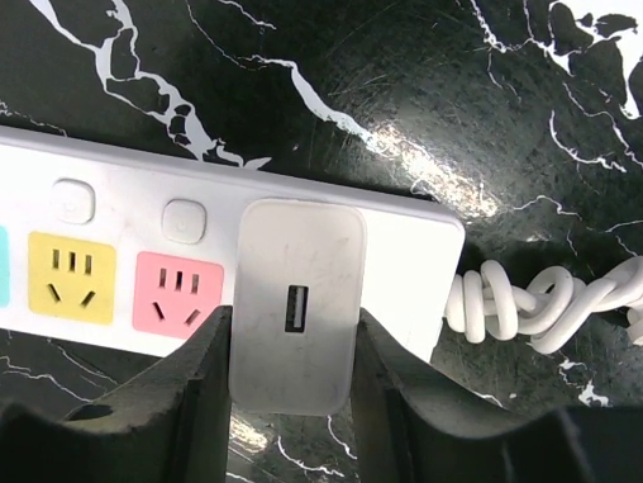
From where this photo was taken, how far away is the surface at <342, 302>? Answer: About 125 millimeters.
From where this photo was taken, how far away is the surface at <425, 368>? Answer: About 97 millimeters.
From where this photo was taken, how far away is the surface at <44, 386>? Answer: About 234 millimeters.
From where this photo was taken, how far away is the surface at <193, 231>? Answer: About 179 millimeters.
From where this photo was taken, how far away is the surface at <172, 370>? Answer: About 94 millimeters.
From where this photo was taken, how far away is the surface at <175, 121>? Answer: About 200 millimeters.
